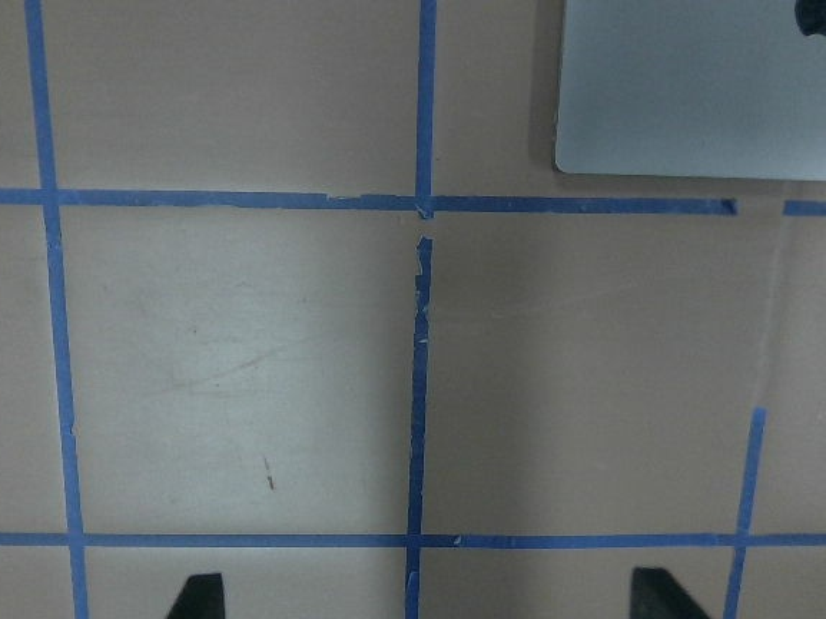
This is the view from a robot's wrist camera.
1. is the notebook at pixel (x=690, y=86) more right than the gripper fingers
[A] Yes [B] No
[A]
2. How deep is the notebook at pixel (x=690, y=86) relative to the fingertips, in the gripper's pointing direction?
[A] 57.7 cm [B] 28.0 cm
[B]
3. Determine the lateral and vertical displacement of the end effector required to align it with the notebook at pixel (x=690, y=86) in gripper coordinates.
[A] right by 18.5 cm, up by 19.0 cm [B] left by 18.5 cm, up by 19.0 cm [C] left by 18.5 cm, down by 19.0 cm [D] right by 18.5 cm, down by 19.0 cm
[A]
